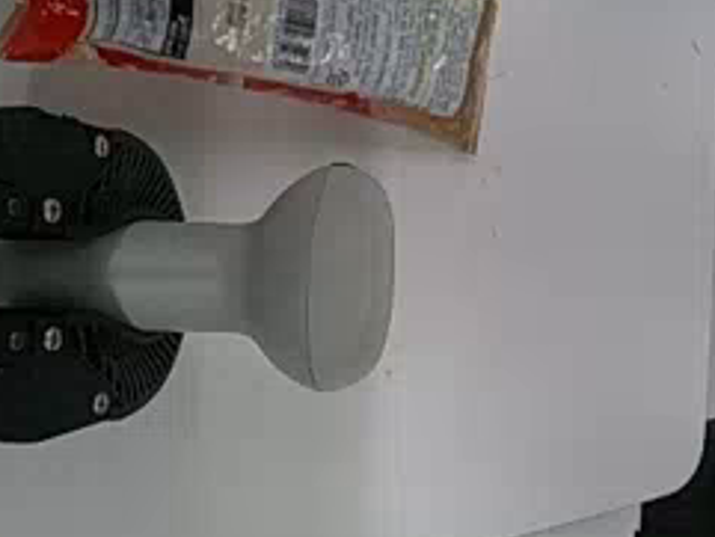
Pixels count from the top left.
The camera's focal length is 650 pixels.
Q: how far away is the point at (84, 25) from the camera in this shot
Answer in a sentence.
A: Its depth is about 8.7 inches.
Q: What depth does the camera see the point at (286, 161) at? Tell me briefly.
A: Approximately 11.7 inches.
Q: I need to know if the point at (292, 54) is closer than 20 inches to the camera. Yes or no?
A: yes
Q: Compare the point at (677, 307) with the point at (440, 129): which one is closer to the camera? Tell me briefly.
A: The point at (440, 129), it seems.
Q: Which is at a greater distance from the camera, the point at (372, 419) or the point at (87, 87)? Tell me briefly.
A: The point at (372, 419), I'd say.
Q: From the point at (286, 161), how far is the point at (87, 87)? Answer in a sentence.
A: They're about 3.4 inches apart.
